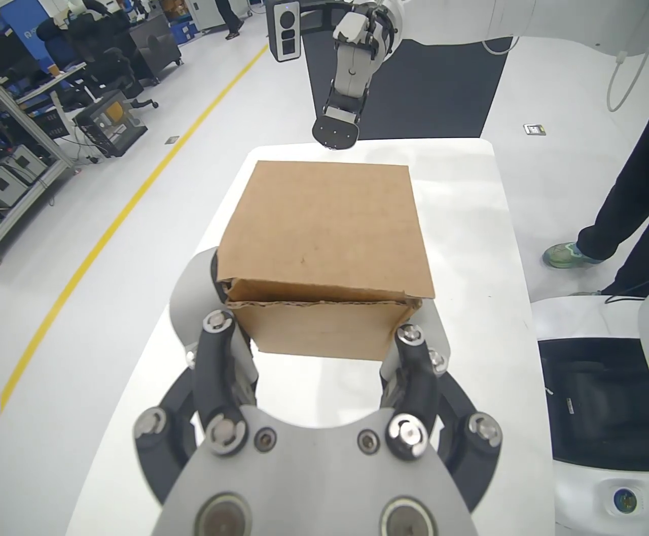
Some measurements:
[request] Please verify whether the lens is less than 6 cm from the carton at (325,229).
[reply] No.
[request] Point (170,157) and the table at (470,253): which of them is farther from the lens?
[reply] It would be point (170,157).
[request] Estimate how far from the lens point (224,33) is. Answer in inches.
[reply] About 167.9 in from the camera.
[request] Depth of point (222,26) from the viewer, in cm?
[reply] 457.8 cm, roughly.
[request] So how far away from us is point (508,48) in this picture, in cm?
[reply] Point (508,48) sits about 76.0 cm away.
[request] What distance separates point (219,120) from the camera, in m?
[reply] Roughly 2.287 m from the viewpoint.
